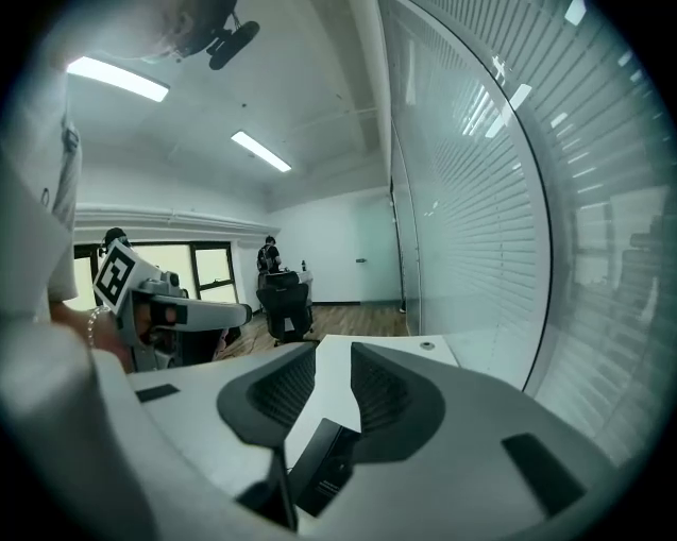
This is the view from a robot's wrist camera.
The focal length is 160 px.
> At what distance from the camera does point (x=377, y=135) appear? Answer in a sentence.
It's 2.66 m away.
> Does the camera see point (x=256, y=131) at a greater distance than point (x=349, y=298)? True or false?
False
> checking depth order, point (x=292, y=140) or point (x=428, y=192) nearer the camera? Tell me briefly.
point (x=428, y=192)
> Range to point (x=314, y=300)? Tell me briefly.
Approximately 4.07 m.
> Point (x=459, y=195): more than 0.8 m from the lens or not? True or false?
False
